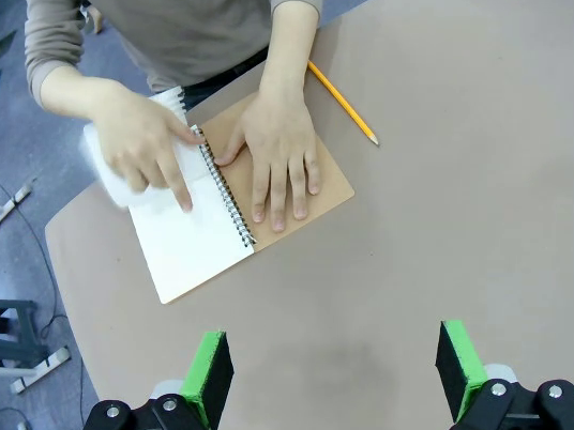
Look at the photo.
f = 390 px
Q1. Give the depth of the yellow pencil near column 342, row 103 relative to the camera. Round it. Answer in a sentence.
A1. The z-distance from the camera to the yellow pencil near column 342, row 103 is 48 cm.

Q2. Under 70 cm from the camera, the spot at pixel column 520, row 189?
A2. yep

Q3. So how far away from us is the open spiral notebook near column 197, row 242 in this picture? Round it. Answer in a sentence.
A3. Measured from the camera, the open spiral notebook near column 197, row 242 is 48 cm away.

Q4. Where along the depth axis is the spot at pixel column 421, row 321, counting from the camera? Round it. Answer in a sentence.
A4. The z-distance from the camera to the spot at pixel column 421, row 321 is 39 cm.

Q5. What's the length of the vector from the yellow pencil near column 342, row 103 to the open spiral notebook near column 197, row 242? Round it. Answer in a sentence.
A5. The actual distance between the yellow pencil near column 342, row 103 and the open spiral notebook near column 197, row 242 is close to 26 cm.

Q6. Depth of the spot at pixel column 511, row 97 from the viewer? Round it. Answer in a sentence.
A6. The distance from the camera to the spot at pixel column 511, row 97 is 43 cm.

